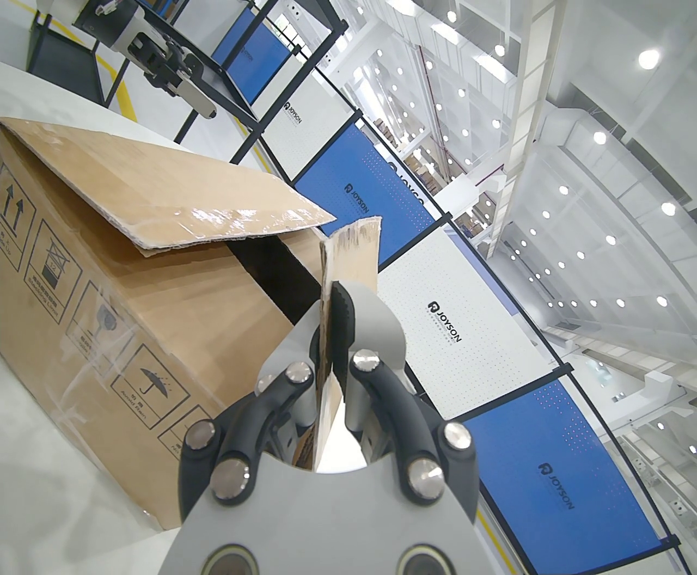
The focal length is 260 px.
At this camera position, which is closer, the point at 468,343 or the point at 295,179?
the point at 468,343

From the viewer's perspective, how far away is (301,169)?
9.646ft

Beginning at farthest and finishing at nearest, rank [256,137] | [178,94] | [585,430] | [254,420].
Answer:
[585,430] → [256,137] → [178,94] → [254,420]

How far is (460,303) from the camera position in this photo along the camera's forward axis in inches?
89.47

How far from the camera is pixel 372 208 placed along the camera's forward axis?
263.5 centimetres

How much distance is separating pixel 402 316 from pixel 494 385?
36.80 inches

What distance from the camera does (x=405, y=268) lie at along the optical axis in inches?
98.57

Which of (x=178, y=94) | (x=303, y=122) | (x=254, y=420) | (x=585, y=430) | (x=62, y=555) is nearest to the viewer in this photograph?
(x=254, y=420)

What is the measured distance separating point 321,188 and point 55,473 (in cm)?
300.1

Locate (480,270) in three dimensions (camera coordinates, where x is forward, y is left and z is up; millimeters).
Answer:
(2196, -1200, 166)

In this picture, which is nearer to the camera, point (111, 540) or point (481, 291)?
point (111, 540)

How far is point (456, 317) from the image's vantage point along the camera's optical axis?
228.6cm

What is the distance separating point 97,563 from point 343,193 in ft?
9.459

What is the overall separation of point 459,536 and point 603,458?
110.51 inches

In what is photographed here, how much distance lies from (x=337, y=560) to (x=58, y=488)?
9.72 inches

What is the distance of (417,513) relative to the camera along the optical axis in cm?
5.2

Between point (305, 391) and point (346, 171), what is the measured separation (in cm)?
296.7

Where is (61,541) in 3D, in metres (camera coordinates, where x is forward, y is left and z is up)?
(0.156, 0.183, -0.165)

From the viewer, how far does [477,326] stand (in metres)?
2.204

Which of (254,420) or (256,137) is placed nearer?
(254,420)

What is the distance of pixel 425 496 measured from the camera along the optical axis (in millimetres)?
52

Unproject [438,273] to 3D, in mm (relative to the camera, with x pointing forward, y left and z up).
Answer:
(2362, -895, 149)

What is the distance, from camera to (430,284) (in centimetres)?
239.2
